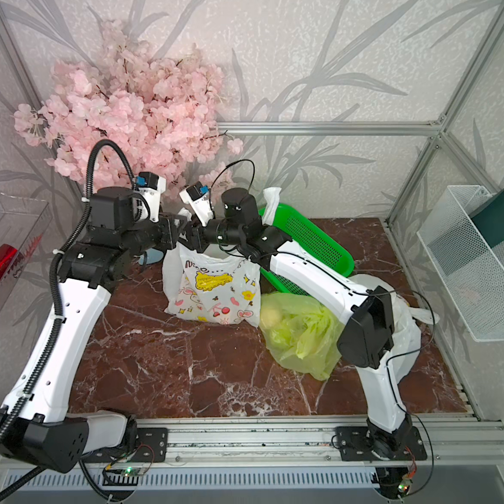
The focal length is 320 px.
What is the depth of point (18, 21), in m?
0.758
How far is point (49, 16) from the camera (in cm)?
75.7
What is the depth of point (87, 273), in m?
0.457
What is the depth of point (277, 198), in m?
0.756
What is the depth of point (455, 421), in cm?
81.0
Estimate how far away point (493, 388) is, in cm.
80.8
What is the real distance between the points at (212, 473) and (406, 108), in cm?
111.1
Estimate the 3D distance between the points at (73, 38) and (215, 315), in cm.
80.7
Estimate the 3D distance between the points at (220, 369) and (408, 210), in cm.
89.8
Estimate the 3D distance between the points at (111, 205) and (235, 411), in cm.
61.0
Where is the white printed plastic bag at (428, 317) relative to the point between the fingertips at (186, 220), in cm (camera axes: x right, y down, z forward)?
66.7, 25.9, 20.9
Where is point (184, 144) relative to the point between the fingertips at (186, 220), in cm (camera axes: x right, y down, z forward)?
-1.2, -18.8, 5.9
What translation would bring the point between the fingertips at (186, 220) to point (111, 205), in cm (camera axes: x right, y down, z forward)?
-8.5, -0.6, -21.5
